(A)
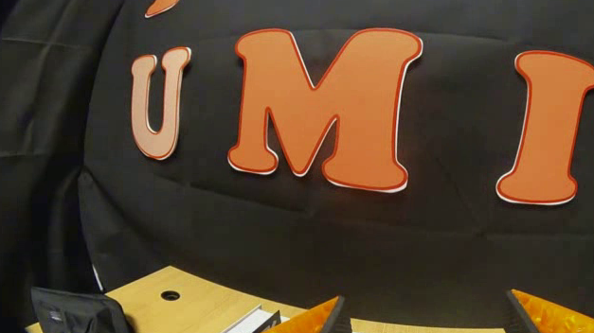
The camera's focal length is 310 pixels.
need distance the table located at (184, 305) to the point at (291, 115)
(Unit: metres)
0.604
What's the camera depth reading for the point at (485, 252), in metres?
0.468
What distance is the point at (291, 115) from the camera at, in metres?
0.564
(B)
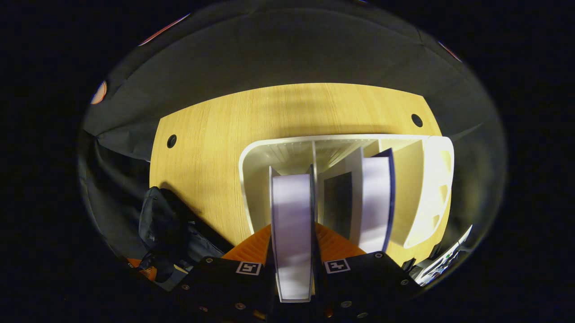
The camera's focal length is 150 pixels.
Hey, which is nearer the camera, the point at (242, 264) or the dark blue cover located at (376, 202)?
point at (242, 264)
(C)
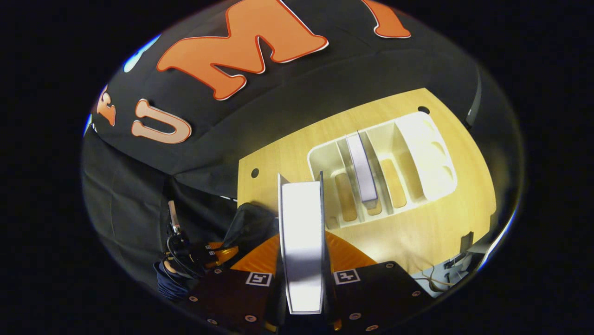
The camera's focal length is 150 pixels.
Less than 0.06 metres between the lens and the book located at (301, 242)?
no
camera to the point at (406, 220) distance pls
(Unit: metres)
0.366
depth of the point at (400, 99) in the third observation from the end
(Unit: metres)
0.472
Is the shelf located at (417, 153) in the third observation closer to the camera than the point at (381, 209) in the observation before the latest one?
no
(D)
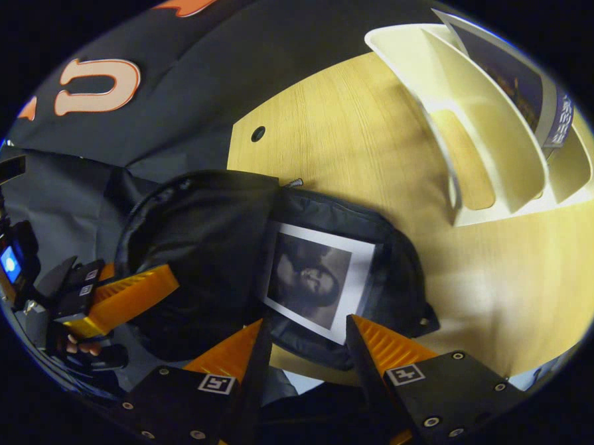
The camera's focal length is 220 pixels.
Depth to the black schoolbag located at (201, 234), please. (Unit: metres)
0.208
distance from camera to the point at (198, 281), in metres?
0.200
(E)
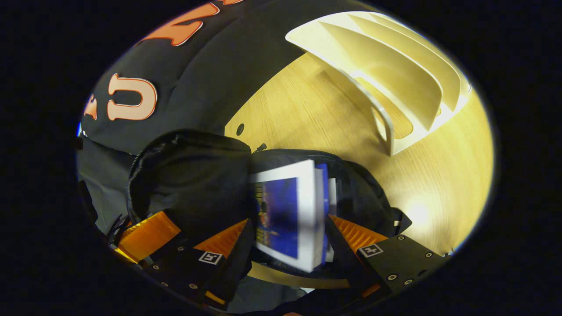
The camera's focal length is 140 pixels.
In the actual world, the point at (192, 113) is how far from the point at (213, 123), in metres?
0.135
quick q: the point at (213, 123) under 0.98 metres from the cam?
yes
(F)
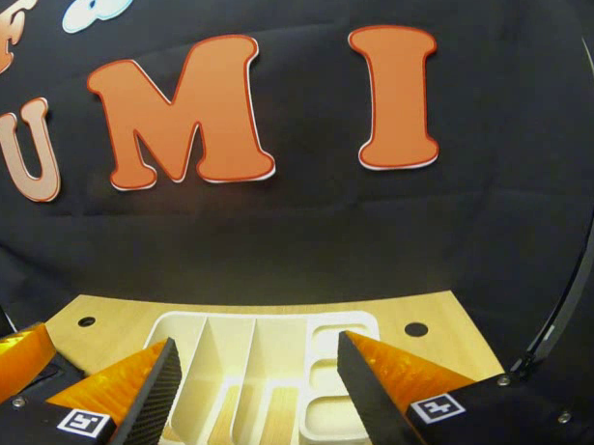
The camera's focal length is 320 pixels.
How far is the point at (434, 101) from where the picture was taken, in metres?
0.510
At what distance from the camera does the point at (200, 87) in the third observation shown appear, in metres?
0.298
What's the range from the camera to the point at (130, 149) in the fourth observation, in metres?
0.594
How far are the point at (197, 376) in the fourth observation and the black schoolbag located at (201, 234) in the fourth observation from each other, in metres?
0.170
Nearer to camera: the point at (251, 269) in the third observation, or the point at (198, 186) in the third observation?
point at (251, 269) in the third observation
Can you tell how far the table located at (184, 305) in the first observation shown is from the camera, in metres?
0.687
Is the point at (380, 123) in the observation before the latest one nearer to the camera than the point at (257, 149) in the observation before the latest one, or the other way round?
point at (380, 123) in the observation before the latest one
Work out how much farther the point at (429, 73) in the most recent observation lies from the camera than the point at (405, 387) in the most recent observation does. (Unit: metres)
0.380
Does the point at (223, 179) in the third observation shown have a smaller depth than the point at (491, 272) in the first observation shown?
no
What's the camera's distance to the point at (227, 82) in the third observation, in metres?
0.321
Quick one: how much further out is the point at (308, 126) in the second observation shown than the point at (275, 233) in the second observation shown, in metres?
0.249
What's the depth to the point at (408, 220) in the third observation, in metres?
0.364
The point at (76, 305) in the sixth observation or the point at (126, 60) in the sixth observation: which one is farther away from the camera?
point at (76, 305) in the sixth observation
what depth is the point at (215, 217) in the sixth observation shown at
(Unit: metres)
0.652
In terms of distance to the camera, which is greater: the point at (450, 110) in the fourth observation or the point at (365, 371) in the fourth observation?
point at (450, 110) in the fourth observation
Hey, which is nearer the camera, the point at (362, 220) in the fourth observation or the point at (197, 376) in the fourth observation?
point at (197, 376) in the fourth observation
